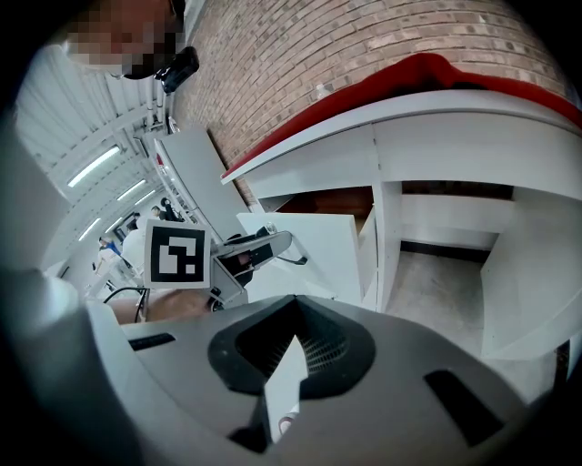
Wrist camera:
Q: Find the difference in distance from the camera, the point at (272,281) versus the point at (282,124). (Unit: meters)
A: about 0.231 m
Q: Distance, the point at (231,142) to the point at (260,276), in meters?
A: about 1.277 m
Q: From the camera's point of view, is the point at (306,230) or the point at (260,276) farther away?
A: the point at (260,276)
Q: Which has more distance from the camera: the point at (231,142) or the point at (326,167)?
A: the point at (231,142)
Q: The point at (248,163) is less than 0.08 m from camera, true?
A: no
